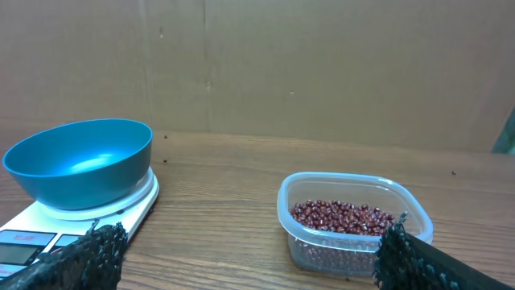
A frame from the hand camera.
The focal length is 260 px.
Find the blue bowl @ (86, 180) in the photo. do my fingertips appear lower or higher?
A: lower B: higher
A: lower

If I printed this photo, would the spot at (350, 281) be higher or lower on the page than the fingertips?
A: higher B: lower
B: lower

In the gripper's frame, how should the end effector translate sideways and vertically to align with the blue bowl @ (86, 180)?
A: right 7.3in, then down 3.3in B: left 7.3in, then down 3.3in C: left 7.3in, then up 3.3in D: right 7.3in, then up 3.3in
B: left 7.3in, then down 3.3in

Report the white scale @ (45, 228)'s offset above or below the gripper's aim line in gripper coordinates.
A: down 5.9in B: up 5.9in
A: down 5.9in

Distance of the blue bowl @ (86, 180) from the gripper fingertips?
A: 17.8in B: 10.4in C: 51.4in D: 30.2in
B: 10.4in

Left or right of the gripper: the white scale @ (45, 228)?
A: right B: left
B: left

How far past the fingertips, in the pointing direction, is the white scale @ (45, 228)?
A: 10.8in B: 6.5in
B: 6.5in

